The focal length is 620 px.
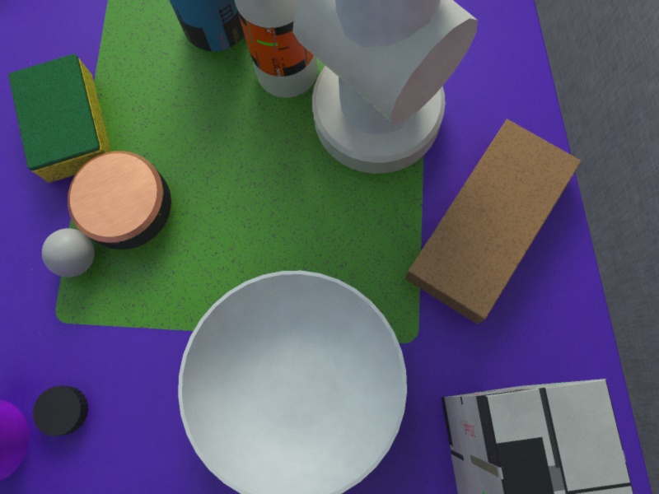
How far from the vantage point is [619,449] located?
0.336 metres

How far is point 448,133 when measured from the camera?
58.0 cm

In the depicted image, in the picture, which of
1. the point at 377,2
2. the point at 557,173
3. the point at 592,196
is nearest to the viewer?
the point at 377,2

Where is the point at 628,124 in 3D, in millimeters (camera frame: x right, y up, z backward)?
(450, 185, -931)

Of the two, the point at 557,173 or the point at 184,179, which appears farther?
the point at 184,179

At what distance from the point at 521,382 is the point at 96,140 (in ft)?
1.398

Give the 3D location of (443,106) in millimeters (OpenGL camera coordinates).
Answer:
(102, 125, -552)

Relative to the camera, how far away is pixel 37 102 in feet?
1.841

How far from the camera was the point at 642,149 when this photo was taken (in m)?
0.900

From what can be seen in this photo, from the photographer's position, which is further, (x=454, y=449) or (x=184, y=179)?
(x=184, y=179)

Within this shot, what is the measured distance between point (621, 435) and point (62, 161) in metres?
0.535

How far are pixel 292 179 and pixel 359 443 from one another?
0.794 feet

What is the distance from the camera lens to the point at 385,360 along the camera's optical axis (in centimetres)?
50.4

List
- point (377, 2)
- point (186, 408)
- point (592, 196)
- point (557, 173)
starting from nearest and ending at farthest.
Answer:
1. point (377, 2)
2. point (186, 408)
3. point (557, 173)
4. point (592, 196)

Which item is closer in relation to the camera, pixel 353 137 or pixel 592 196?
pixel 353 137

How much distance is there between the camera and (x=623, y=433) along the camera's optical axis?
510 millimetres

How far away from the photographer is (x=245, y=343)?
0.530 m

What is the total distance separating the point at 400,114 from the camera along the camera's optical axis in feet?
1.487

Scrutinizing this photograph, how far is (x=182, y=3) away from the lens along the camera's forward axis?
53.4 centimetres

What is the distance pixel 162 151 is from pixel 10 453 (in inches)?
11.42

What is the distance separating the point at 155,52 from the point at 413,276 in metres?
0.339

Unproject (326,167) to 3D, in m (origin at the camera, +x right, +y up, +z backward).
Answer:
(-0.003, 0.074, -0.576)

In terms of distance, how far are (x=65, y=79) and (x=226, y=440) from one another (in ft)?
1.165
